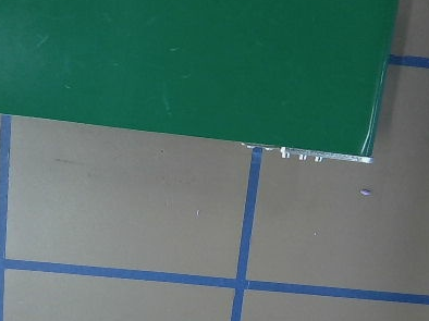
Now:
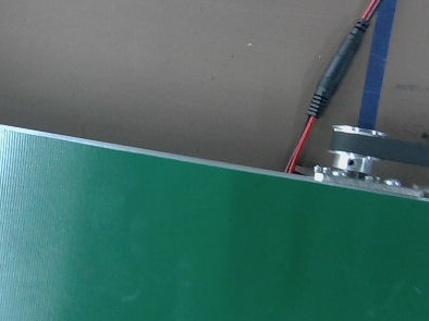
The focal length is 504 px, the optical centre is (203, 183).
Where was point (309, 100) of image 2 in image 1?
out of view
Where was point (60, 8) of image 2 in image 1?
out of view
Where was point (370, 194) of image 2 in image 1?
out of view
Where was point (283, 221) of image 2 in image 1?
out of view
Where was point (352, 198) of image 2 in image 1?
out of view
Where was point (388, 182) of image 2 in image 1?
out of view
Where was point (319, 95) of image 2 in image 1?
out of view
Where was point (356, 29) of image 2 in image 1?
out of view
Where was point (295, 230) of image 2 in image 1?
out of view
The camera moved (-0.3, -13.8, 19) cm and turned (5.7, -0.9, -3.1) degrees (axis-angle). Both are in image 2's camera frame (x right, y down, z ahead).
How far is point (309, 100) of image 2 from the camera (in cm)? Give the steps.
Match in image 1: out of view, so can't triangulate
Estimated depth ≈ 28.7 cm
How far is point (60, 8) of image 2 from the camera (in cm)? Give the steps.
Match in image 1: out of view, so can't triangulate
Estimated depth ≈ 28.0 cm
